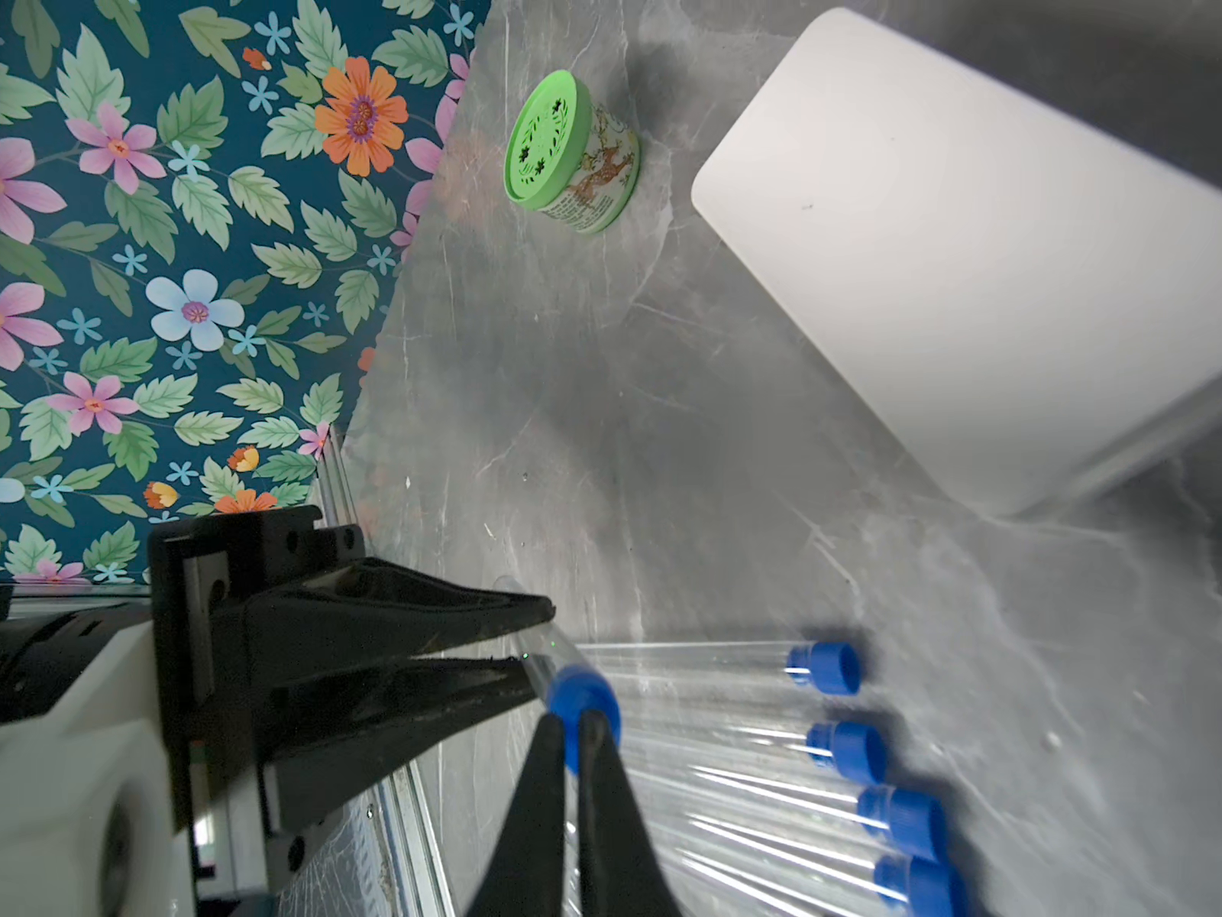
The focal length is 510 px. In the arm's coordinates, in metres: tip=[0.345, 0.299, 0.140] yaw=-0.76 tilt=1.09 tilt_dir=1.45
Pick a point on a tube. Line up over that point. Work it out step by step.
Tube: at (819, 666)
Where the gripper would land: (831, 695)
Gap right in the image: about -0.001 m
Gap up in the image: about 0.009 m
Image right, in the arm's axes = (cos(yaw), sin(yaw)) = (cos(-0.76), sin(-0.76)) = (0.725, -0.689)
Image up, in the arm's axes = (-sin(yaw), cos(yaw)) = (0.689, 0.725)
Move = gap right * image right + gap up * image up = -0.001 * (0.725, -0.689) + 0.009 * (0.689, 0.725) = (0.005, 0.007) m
Goal = tip + move = (0.345, 0.299) + (0.005, 0.007) = (0.350, 0.306) m
Length of the move = sqrt(0.005^2 + 0.007^2) = 0.009 m
Lined up already (within 0.02 m)? 0.009 < 0.02, so yes
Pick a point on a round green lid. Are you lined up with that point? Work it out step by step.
Round green lid: at (550, 135)
Where the gripper would land: (831, 695)
Gap right in the image: about -0.084 m
Gap up in the image: about 0.255 m
Image right, in the arm's axes = (cos(yaw), sin(yaw)) = (cos(-0.76), sin(-0.76)) = (0.725, -0.689)
Image up, in the arm's axes = (-sin(yaw), cos(yaw)) = (0.689, 0.725)
Move = gap right * image right + gap up * image up = -0.084 * (0.725, -0.689) + 0.255 * (0.689, 0.725) = (0.115, 0.243) m
Goal = tip + move = (0.345, 0.299) + (0.115, 0.243) = (0.460, 0.542) m
Length of the move = sqrt(0.115^2 + 0.243^2) = 0.269 m
Lined up (within 0.02 m)? 0.269 >= 0.02, so no
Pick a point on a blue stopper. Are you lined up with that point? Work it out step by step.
Blue stopper: at (855, 743)
Where the gripper would land: (831, 695)
Gap right in the image: about 0.007 m
Gap up in the image: about -0.011 m
Image right, in the arm's axes = (cos(yaw), sin(yaw)) = (cos(-0.76), sin(-0.76)) = (0.725, -0.689)
Image up, in the arm's axes = (-sin(yaw), cos(yaw)) = (0.689, 0.725)
Move = gap right * image right + gap up * image up = 0.007 * (0.725, -0.689) + (-0.011) * (0.689, 0.725) = (-0.003, -0.013) m
Goal = tip + move = (0.345, 0.299) + (-0.003, -0.013) = (0.342, 0.286) m
Length of the move = sqrt((-0.003)^2 + (-0.013)^2) = 0.013 m
Lined up (within 0.02 m)? 0.013 < 0.02, so yes
